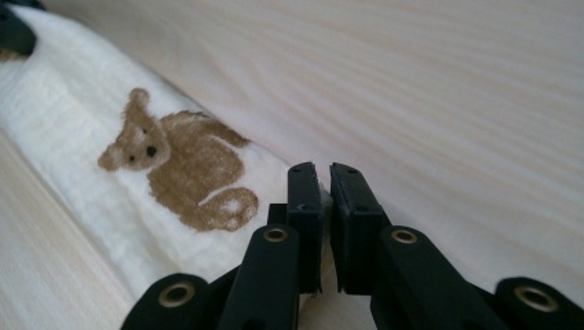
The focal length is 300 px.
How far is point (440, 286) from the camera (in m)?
0.054
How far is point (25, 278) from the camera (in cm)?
12.4
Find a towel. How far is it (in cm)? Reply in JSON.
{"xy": [167, 186], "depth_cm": 10.7}
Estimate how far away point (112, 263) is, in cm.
10.8
